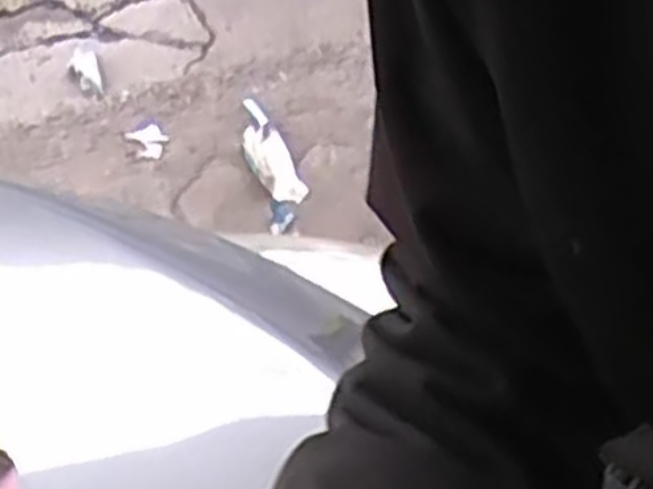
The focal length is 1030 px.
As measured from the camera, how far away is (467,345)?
379mm

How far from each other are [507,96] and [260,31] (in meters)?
1.78

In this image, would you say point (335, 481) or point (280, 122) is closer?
point (335, 481)

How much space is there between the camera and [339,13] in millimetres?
2028

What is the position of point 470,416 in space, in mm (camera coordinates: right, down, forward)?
(51, 61, 365)

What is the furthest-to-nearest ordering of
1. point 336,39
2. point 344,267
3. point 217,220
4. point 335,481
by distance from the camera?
point 336,39 → point 217,220 → point 344,267 → point 335,481

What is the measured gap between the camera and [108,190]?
1710mm

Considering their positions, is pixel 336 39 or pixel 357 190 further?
pixel 336 39

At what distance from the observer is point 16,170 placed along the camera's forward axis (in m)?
1.70

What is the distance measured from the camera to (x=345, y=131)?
5.942ft

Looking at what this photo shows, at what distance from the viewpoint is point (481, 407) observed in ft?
1.21

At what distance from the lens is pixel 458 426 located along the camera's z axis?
1.191 ft

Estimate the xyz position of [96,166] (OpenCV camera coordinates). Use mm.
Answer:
(-388, -132, 1727)

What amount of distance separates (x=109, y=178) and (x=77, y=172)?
2.14 inches

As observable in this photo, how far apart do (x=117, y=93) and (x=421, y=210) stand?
62.96 inches

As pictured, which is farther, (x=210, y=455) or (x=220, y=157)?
(x=220, y=157)

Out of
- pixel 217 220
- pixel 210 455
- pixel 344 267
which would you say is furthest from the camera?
pixel 217 220

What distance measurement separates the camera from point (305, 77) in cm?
188.2

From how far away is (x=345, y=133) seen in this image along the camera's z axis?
1810 mm

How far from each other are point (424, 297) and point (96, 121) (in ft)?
4.89

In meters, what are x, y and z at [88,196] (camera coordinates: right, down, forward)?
(-0.389, -0.078, 1.671)

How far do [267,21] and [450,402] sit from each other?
1.73m

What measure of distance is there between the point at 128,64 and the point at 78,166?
0.30m
